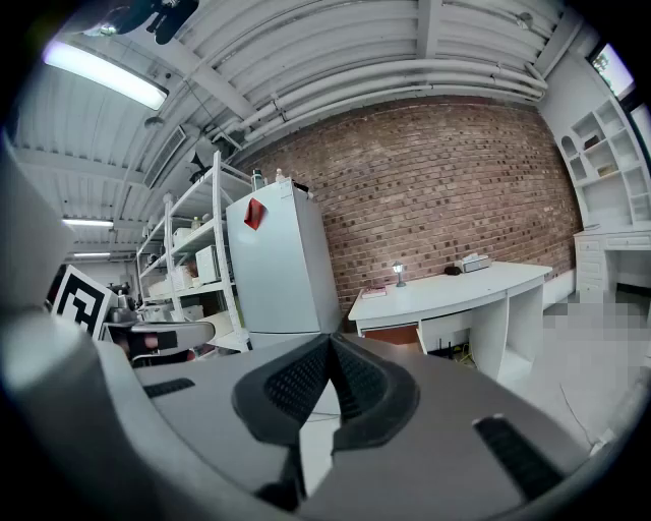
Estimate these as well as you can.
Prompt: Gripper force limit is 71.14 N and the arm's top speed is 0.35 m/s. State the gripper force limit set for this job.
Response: The gripper force limit is 71.14 N.

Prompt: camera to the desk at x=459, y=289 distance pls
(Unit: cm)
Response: Approximately 68.0 cm.

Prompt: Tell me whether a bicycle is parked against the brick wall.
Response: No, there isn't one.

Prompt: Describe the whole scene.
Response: A gripper is pointed into a workshop-like room with a brick wall and white pipes along the ceiling. A pale refrigerator stands beside a white shelving rack, with a curved white desk to its right. Further right there is a white unit with shelves and drawers, and a black-and-white square marker sits at the left.

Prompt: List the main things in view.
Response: Refrigerator, white desks, shelving rack, brick wall, ceiling lights, pipes, black-and-white marker, gripper

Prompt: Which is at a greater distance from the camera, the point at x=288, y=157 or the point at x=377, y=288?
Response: The point at x=288, y=157, I'd say.

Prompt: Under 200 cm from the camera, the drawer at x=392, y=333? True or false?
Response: true

